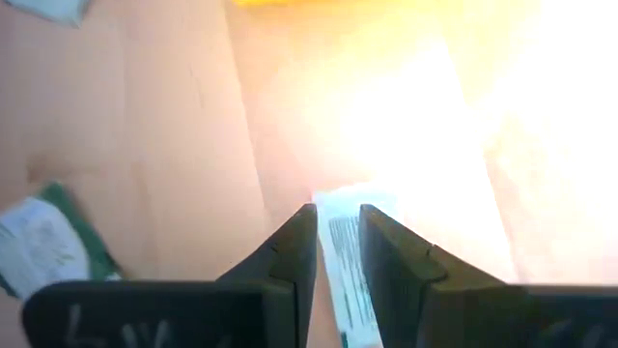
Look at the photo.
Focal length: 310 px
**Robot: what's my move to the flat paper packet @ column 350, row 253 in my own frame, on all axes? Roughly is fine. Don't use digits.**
six millimetres to the right / sixteen millimetres down / seven millimetres forward

